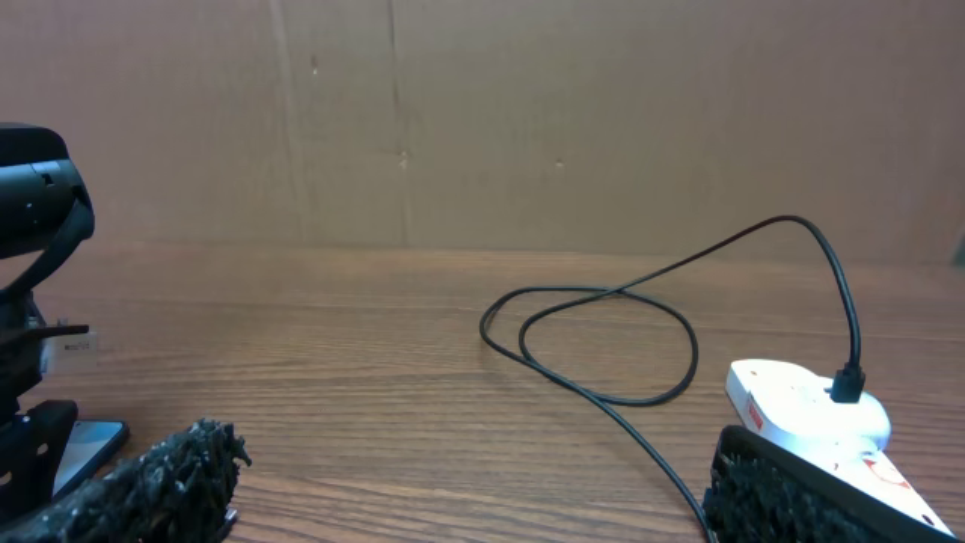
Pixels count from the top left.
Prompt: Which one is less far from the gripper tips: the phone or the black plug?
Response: black plug

